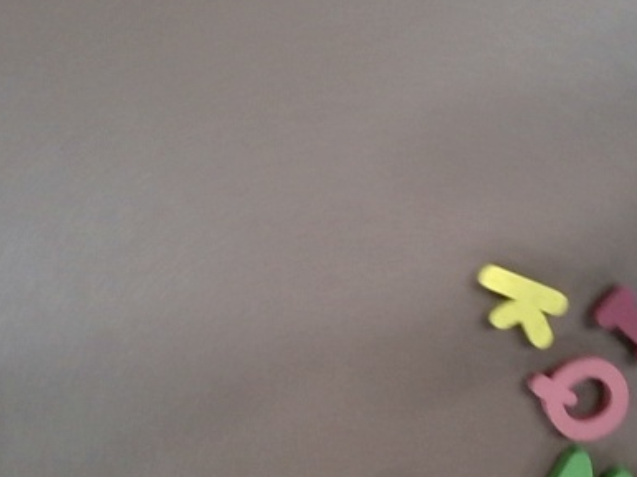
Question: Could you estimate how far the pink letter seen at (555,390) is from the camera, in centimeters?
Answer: 24 cm.

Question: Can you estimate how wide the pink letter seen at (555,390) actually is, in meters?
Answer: 0.03 m.

